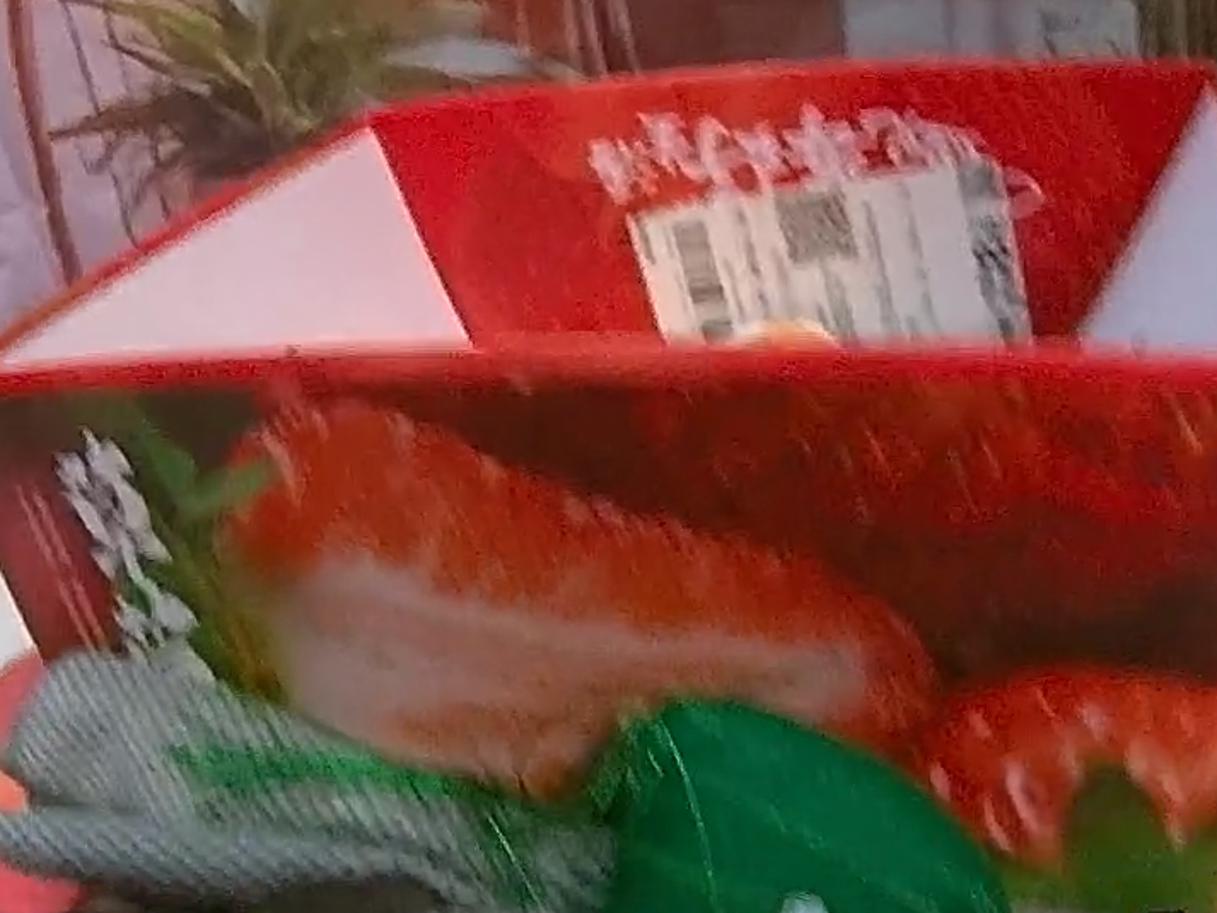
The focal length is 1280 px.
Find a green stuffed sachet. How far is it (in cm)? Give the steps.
Position in the image: (734, 813)
Edges: (615, 861), (992, 861)
Span in pixels = 992 - 615 = 377 px
Real span ≈ 6.4 cm
Distance from the camera = focal length * real span / span in pixels = 1280 * 6.4 / 377 = 21.7 cm
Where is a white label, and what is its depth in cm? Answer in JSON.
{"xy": [915, 250], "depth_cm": 41.5}
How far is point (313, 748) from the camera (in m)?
0.279
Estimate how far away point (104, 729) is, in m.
0.285
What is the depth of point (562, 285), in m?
0.468
